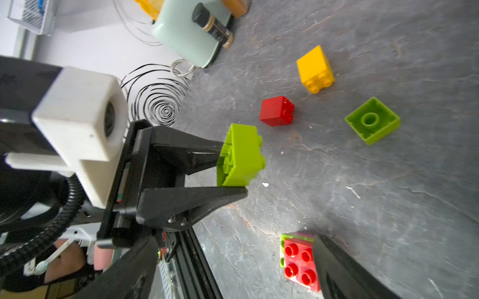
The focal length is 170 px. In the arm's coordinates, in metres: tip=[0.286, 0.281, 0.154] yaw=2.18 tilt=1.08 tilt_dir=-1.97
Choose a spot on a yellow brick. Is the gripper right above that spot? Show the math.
Yellow brick: at (316, 76)
Going straight down, the gripper lands at: (326, 233)
Offset right in the image ≈ 0.031 m (as if seen from straight overhead; perspective puts the point's pixel left of the landing spot)
Offset up in the image ≈ 0.174 m
Image right, in the arm's axes = (cos(yaw), sin(yaw)) = (cos(2.18), sin(2.18)) = (-0.572, 0.820)
Image up, in the arm's axes = (-sin(yaw), cos(yaw)) = (-0.820, -0.572)
Move = offset right × image right + offset up × image up = 0.031 × (-0.572, 0.820) + 0.174 × (-0.820, -0.572) = (-0.160, -0.074) m
Target = tip + move = (0.286, 0.281) + (-0.160, -0.074) = (0.126, 0.207) m
Distance to move = √((-0.160)² + (-0.074)²) = 0.176 m
Lined up (within 0.02 m)? 0.176 ≥ 0.02, so no
